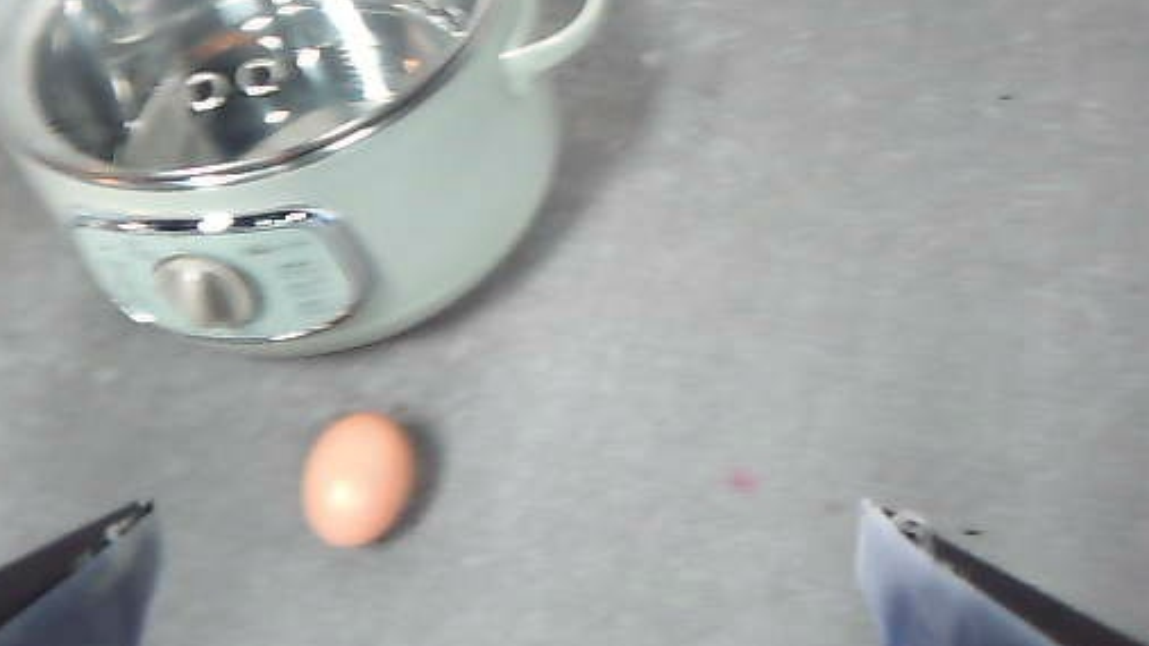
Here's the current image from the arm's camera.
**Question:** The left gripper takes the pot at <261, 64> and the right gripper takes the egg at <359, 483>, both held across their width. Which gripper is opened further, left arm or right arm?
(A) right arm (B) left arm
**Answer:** (B)

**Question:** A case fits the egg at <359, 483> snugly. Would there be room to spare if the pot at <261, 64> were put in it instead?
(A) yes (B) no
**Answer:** (B)

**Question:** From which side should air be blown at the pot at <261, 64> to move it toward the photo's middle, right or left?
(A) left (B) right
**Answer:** (A)

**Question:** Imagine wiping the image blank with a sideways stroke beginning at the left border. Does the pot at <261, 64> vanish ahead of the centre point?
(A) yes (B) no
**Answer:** (A)

